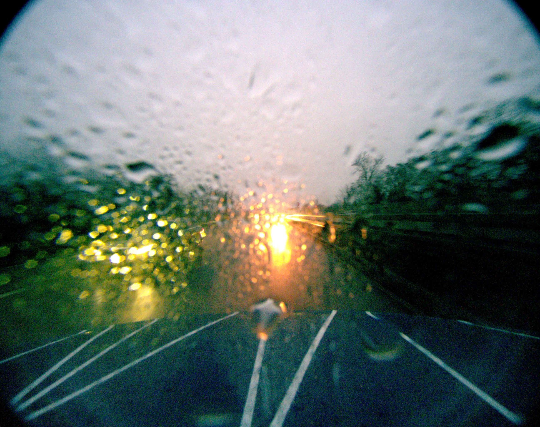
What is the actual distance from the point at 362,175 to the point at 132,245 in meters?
50.0

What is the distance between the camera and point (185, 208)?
3010 centimetres

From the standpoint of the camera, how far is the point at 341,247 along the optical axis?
8.48 metres

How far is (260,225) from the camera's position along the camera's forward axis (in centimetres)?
2618

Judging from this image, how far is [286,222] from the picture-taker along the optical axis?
99.4 ft

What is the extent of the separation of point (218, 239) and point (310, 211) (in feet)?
158

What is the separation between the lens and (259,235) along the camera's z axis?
14980 millimetres

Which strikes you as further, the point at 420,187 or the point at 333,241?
the point at 420,187

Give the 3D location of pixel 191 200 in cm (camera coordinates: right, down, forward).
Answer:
(-1375, -269, 3289)

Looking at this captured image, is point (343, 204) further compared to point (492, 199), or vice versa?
point (343, 204)

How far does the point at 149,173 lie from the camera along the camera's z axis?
20279mm

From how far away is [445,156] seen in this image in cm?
2755

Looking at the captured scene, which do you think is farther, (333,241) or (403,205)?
(403,205)

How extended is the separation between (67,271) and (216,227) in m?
18.9

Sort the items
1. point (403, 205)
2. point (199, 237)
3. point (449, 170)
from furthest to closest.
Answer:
point (403, 205), point (449, 170), point (199, 237)

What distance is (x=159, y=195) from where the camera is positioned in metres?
22.6

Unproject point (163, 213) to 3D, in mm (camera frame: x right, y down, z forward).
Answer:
(-13515, -274, 23922)

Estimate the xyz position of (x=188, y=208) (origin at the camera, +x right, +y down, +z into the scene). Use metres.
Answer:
(-13.09, -1.12, 29.95)

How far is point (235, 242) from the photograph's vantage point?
11.6 meters

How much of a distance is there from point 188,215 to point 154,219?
7337mm

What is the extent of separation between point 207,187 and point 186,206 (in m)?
6.75

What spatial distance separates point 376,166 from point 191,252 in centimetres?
4886

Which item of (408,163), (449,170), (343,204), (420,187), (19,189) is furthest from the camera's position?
(343,204)
